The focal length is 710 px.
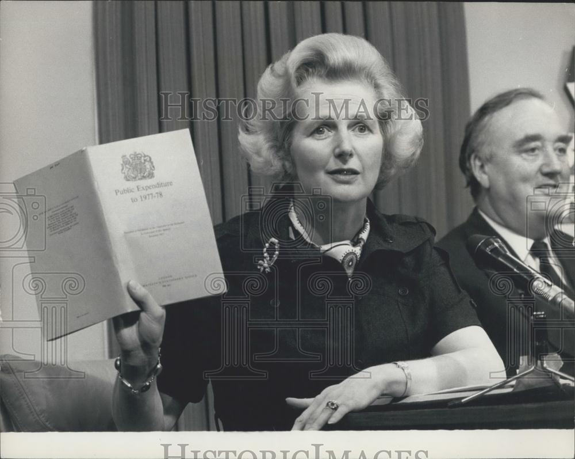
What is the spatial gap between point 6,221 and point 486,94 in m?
1.57

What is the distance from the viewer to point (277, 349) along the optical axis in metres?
2.18

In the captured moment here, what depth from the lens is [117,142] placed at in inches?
80.0

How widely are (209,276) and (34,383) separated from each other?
0.63m

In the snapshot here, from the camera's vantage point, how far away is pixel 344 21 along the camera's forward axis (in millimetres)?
2305

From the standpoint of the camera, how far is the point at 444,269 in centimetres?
226

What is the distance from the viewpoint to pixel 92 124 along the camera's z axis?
2227 millimetres

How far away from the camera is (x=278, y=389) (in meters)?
2.16

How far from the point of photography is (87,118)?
7.30 ft

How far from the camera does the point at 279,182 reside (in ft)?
7.30

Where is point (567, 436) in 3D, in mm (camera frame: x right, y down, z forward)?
(884, 652, 2258)

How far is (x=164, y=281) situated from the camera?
2.02m

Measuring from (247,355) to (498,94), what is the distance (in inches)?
45.8

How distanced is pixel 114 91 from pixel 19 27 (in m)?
0.37

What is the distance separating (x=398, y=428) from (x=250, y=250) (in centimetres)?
70

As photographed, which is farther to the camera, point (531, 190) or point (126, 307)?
point (531, 190)

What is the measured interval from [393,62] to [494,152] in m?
0.44

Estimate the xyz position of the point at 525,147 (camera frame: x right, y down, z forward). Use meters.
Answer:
(0.77, -0.27, 2.32)

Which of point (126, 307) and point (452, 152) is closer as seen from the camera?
point (126, 307)

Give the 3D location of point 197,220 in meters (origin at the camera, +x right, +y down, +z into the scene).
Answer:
(-0.26, -0.02, 2.04)
